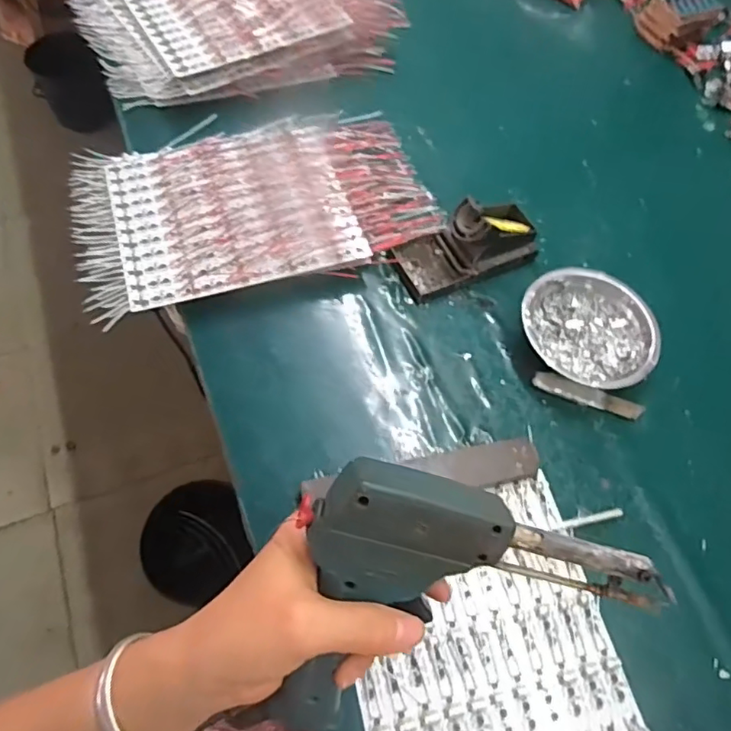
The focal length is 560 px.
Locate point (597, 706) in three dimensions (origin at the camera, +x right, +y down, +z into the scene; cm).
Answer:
(17.0, 24.9, 40.9)

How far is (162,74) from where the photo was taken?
0.618 m

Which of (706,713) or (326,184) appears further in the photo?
(326,184)

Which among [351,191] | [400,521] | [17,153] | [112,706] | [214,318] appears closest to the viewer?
[400,521]

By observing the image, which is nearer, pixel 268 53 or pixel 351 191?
pixel 351 191

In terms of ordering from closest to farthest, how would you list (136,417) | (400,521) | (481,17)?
(400,521)
(481,17)
(136,417)

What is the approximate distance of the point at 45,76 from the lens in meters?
1.429

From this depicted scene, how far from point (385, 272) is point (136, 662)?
408 mm

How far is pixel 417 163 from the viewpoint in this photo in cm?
65.4

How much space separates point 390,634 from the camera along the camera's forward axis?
25.3 cm

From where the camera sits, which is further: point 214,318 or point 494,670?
point 214,318

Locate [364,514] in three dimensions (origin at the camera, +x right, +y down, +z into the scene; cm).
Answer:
(0.0, 6.5, 24.3)

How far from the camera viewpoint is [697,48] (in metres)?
0.807

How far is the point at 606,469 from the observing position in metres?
0.502

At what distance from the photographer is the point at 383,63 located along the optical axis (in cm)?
74.1

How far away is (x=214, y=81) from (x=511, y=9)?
50.2 cm

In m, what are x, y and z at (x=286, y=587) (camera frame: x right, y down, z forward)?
(-0.036, 0.102, 0.258)

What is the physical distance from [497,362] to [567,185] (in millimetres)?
279

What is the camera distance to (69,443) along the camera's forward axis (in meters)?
1.187

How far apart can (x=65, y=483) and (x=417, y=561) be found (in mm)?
1128

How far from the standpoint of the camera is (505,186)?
0.661 metres

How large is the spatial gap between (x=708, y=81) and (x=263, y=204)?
2.143 feet

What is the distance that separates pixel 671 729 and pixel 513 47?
2.656 feet
